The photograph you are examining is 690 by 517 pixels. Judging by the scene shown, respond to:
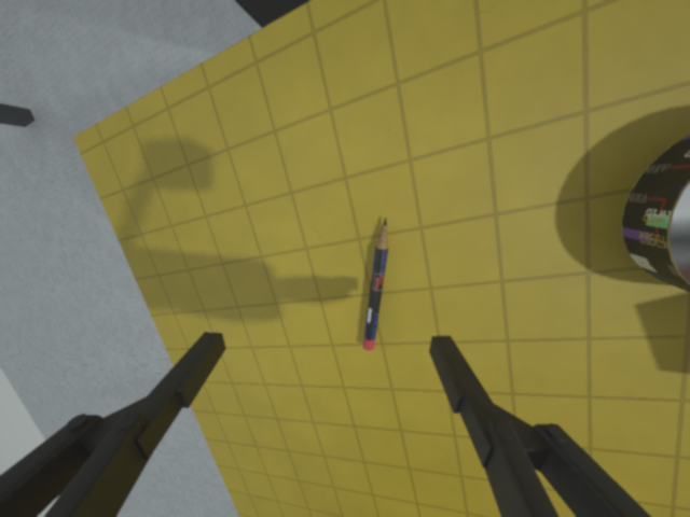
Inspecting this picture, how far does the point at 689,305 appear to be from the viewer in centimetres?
13.1

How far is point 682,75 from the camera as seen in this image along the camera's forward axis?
10.9cm

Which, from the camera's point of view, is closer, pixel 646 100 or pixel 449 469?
pixel 646 100

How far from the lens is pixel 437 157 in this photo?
5.76 inches

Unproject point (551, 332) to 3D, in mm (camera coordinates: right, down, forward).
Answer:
(132, 47, 154)

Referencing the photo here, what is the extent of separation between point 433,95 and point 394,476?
31.4 cm

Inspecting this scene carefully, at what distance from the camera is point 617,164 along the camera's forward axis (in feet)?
0.405

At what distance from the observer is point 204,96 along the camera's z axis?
179 mm

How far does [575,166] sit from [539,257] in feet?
0.170

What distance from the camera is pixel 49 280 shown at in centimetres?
178.4

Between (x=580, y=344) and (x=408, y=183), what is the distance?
0.148 meters

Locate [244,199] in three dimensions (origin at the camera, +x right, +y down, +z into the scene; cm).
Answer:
(-8.1, -4.7, 19.4)

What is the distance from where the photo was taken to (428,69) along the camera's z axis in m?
0.136

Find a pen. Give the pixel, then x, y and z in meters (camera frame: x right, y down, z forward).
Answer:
(375, 289), at (0.022, 0.022, 0.171)

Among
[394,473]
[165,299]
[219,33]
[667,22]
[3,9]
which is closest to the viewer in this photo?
[667,22]

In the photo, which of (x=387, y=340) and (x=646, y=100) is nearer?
(x=646, y=100)

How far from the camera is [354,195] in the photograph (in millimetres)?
167

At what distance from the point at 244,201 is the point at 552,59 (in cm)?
20.6
